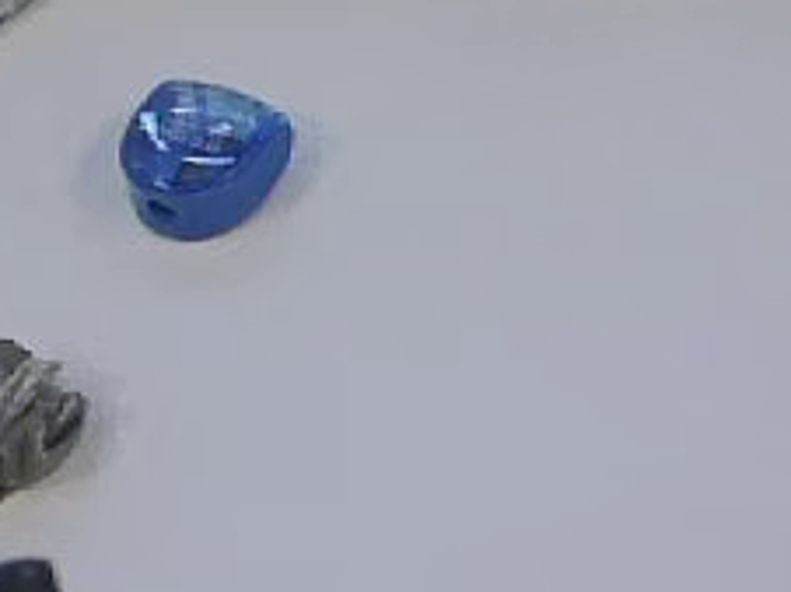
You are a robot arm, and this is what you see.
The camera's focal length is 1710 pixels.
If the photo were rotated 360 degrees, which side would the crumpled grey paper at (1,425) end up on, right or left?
Left
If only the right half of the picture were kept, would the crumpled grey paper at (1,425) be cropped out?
Yes
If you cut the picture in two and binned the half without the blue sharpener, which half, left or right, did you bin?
Right
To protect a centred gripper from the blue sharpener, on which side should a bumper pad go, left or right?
Left
